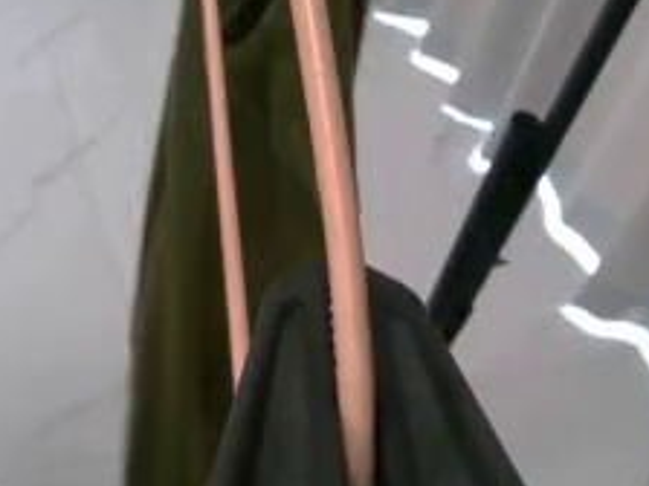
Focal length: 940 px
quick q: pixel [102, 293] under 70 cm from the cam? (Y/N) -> N.
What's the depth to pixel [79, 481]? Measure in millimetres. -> 1239 mm or so.
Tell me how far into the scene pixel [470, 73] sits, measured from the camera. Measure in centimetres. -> 191.0 cm from the camera.
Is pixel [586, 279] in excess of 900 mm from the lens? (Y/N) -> Y.
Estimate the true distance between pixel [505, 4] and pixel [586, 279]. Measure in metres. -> ~0.529 m
